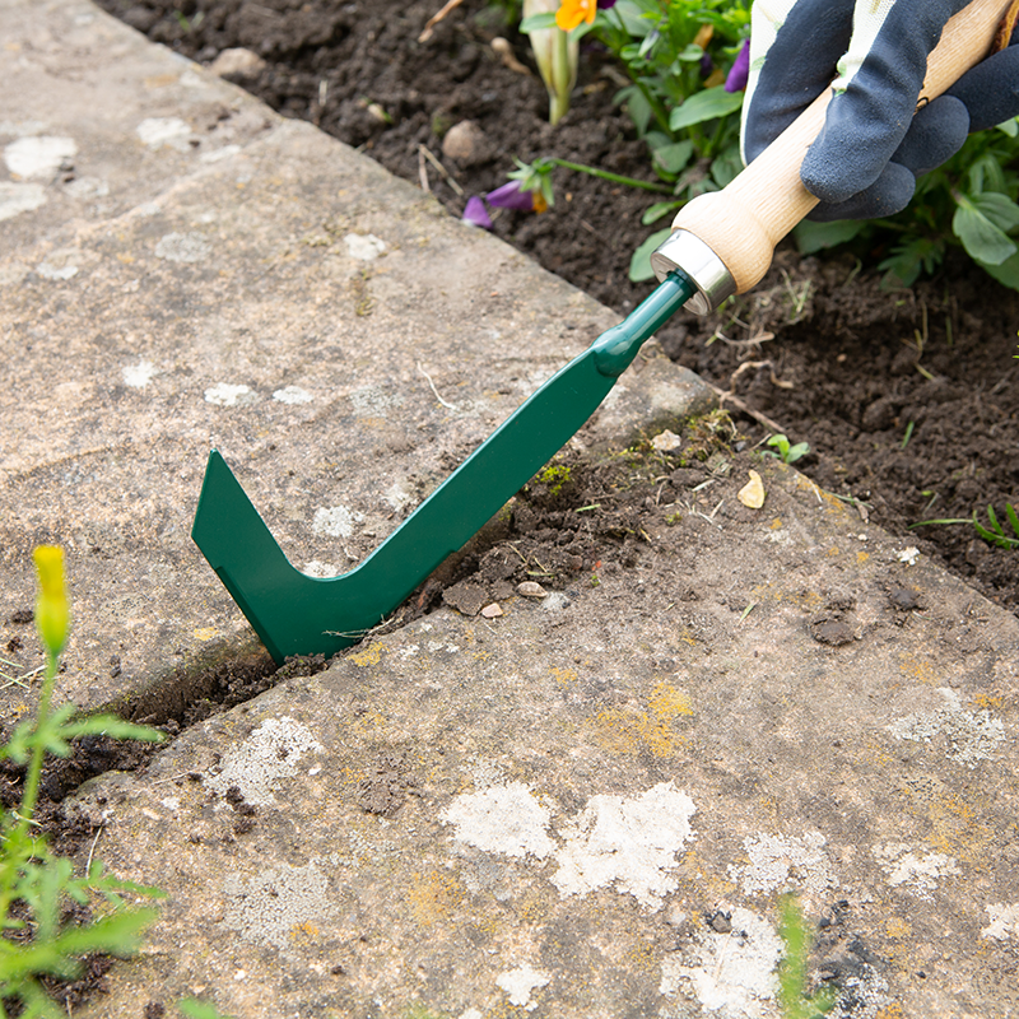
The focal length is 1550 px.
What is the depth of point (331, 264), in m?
0.662
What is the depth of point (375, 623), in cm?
51.9
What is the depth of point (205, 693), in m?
0.500
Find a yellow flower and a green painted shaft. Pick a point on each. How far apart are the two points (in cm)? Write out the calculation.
Yellow flower: pixel (51, 599), depth ~ 35.5 cm
Green painted shaft: pixel (428, 525), depth ~ 50.5 cm
Difference across the image ~ 8.0 cm
Depth difference = 50.5 - 35.5 = 15.0 cm
Distance = sqrt(difference across the image**2 + depth difference**2) = sqrt(8.0**2 + 15.0**2) = 17.0 cm
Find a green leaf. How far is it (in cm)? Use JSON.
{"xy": [108, 934], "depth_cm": 37.5}
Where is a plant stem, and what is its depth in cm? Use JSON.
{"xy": [37, 747], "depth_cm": 37.2}
